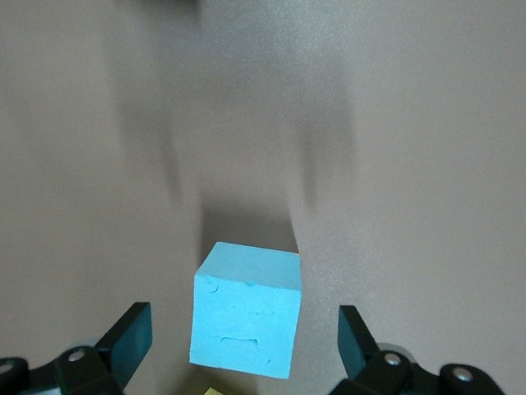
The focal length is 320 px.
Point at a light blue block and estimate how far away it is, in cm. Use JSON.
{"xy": [247, 287], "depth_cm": 17.9}
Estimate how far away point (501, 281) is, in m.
0.224
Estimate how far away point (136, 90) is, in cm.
21.9
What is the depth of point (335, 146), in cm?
21.5
